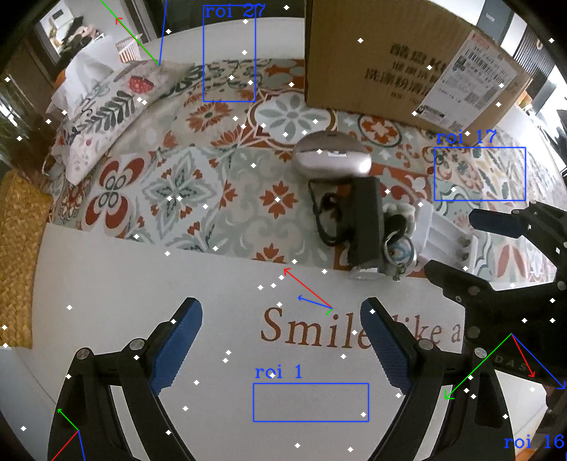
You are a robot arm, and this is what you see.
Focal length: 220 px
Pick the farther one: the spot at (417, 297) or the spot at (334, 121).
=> spot at (334, 121)
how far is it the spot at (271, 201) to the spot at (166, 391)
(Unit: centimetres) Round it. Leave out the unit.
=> 18
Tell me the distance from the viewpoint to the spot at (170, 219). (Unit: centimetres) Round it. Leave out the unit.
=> 17
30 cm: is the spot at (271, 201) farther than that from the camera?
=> no
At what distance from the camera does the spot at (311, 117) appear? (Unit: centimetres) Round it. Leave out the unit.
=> 20
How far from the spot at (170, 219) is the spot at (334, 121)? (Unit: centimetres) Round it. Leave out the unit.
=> 18
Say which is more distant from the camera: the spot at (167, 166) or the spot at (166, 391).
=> spot at (167, 166)
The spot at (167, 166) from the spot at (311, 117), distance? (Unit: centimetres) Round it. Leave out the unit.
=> 15
